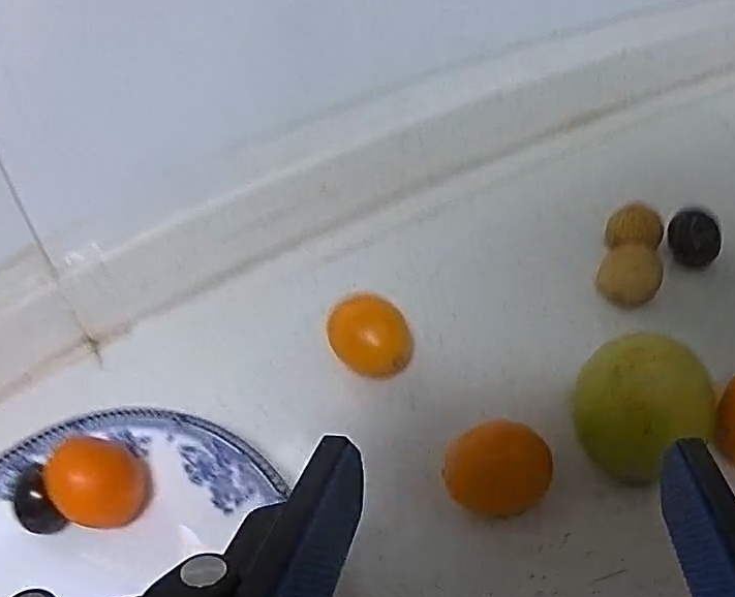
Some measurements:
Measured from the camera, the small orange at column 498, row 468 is 0.19 m away.
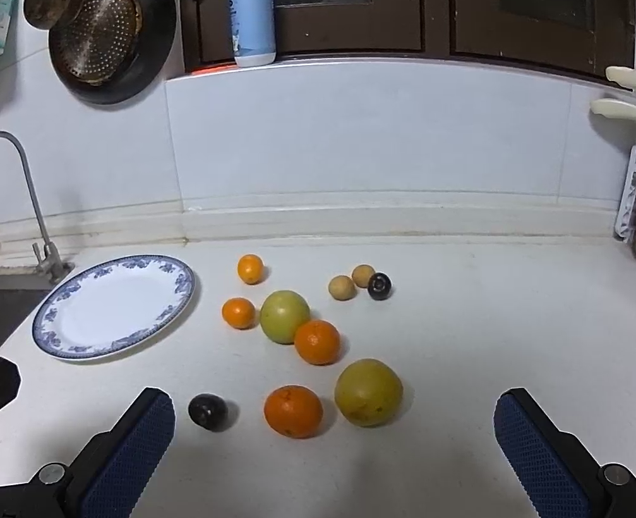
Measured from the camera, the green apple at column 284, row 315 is 0.34 m away.
